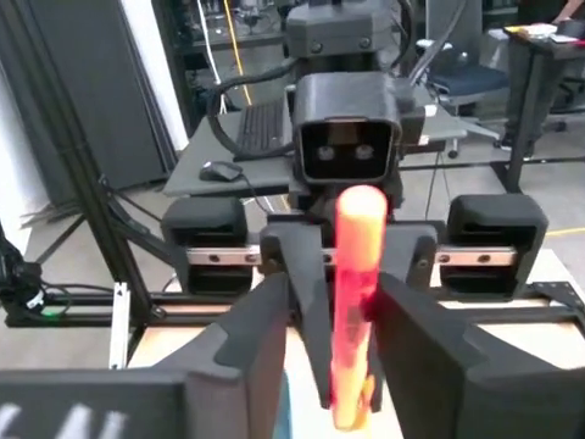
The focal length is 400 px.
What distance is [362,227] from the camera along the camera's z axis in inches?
3.48

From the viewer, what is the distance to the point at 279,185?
41.41 inches

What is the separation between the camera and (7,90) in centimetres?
267.9

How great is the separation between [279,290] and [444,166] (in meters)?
3.175

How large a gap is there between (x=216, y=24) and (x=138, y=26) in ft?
2.087

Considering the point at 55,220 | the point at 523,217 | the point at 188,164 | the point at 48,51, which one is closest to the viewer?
the point at 523,217

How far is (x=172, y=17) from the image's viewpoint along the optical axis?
136.69 inches

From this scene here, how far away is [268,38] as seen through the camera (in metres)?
3.431

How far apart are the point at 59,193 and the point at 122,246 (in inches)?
109.02

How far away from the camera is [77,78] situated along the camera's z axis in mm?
2831

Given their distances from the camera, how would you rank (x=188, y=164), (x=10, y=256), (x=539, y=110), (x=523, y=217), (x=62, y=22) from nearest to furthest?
1. (x=523, y=217)
2. (x=10, y=256)
3. (x=188, y=164)
4. (x=539, y=110)
5. (x=62, y=22)

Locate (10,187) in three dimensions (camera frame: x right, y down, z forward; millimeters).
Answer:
(-1982, -226, 2773)

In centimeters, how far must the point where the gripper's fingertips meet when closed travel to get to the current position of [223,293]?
11.2

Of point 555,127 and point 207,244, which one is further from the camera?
point 555,127

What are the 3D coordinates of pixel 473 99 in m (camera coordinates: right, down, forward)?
(1.447, -0.959, 3.141)

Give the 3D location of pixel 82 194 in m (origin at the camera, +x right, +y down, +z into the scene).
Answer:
(-0.307, -0.036, 0.579)

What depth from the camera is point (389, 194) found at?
7.91 inches

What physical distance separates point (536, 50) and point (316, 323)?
2.520 metres

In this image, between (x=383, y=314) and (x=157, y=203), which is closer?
(x=383, y=314)

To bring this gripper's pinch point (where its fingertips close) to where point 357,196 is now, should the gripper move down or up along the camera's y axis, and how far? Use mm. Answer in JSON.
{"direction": "up", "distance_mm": 24}

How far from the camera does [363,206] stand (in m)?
0.088

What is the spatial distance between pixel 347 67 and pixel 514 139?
2.705 meters

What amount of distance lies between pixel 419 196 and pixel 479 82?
3.778 ft

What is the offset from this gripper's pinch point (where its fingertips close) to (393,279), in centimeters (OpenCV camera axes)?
(1.4, -0.4, -1.0)

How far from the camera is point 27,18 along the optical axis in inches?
18.28

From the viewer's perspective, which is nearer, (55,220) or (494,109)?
(55,220)

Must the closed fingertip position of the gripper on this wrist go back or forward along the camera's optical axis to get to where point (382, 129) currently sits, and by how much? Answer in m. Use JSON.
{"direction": "forward", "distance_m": 0.069}
